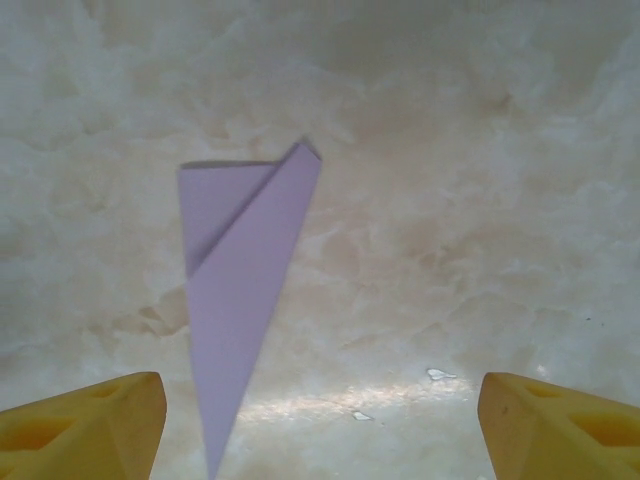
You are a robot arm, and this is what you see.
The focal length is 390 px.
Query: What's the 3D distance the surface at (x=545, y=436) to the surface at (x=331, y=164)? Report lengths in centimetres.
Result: 17.2 centimetres
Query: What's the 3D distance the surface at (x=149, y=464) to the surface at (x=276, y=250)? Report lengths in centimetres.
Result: 14.7 centimetres
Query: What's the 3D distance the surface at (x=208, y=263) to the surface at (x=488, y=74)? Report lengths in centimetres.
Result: 18.6 centimetres
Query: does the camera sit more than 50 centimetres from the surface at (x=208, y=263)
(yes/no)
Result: no
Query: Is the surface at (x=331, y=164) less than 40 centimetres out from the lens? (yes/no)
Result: yes
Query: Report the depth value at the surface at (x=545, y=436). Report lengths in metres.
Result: 0.068 metres
